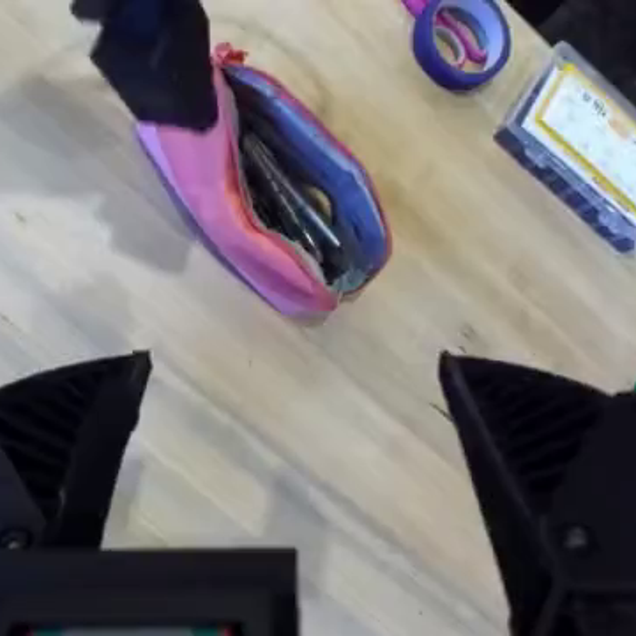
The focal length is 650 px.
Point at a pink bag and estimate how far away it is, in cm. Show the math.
Pixel: (274, 152)
Opposite edges: (210, 244), (327, 132)
Size in the image = sqrt((327 - 210)**2 + (244 - 132)**2) = 162 px
Real size ~ 12.4 cm
Distance from the camera = focal length * real size / size in the image = 650 * 12.4 / 162 = 49.8 cm
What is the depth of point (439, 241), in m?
0.602
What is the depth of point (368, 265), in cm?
50.5
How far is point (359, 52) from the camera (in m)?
0.617
